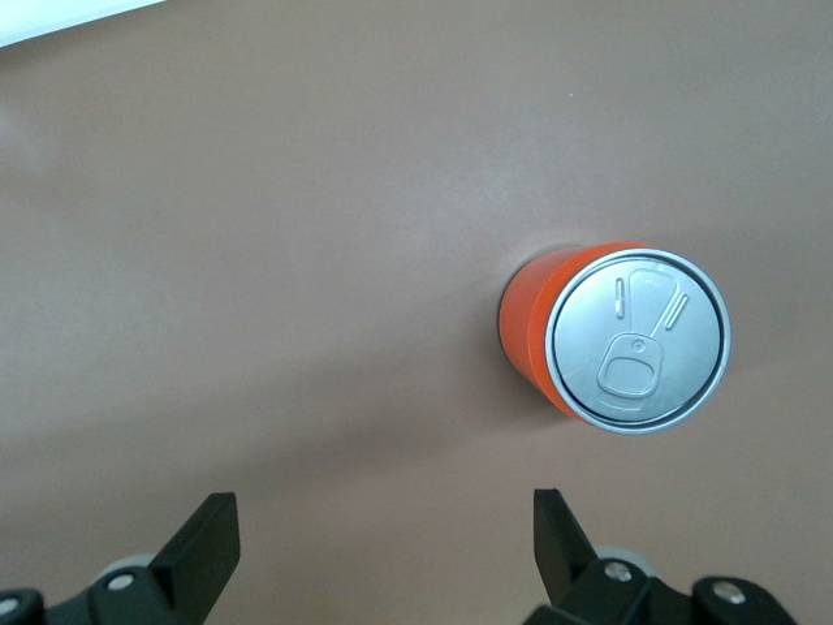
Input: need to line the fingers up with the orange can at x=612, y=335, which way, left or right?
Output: Right, judging by the image.
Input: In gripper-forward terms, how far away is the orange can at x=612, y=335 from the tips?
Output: 28.0 centimeters forward.
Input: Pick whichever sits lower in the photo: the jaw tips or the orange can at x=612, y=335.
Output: The jaw tips are lower in the photo.
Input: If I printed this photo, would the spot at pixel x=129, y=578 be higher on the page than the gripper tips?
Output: No.
